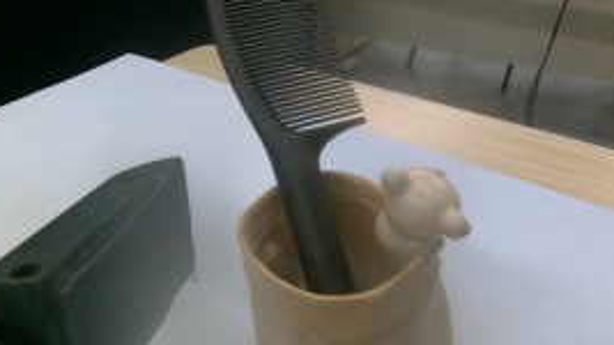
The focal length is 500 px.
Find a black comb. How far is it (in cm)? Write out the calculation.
Position in the image: (267, 19)
Edges: (250, 120), (353, 88)
Apparent span = sqrt((353 - 250)^2 + (120 - 88)^2) = 108 px
Actual span ≈ 4.6 cm
Depth = focal length * actual span / apparent span = 500 * 4.6 / 108 = 21.3 cm
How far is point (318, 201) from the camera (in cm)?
19.8
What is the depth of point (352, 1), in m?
1.679
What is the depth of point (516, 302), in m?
0.250
